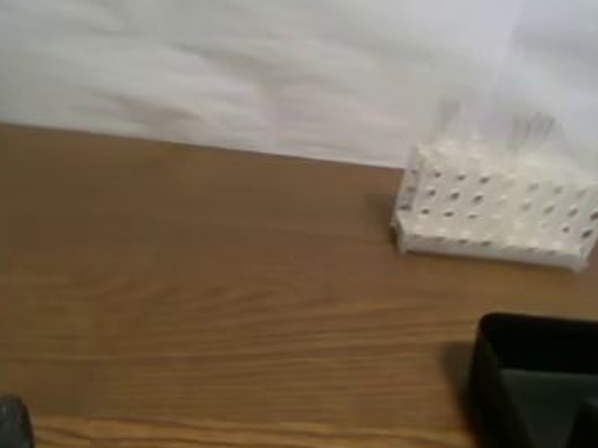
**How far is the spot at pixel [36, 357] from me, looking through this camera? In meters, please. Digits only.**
0.325

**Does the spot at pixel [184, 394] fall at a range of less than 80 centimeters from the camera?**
Yes

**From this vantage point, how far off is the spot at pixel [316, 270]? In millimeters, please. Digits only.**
449

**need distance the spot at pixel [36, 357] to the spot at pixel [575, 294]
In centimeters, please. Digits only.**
42.5

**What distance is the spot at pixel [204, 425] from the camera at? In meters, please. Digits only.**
0.301

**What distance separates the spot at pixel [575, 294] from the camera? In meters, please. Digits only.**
0.477

